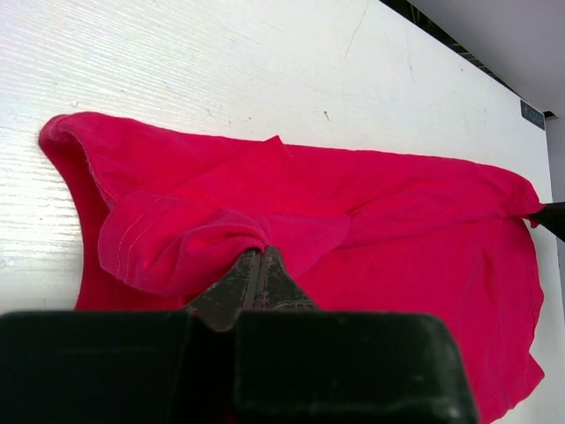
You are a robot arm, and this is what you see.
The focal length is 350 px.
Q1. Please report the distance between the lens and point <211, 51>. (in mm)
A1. 278 mm

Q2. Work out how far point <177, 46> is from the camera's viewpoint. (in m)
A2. 0.263 m

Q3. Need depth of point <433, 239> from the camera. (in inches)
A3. 16.2 in

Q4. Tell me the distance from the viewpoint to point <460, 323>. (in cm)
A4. 42.8 cm

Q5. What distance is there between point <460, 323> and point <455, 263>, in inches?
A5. 2.9 in

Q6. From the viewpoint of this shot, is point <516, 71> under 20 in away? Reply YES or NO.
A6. NO

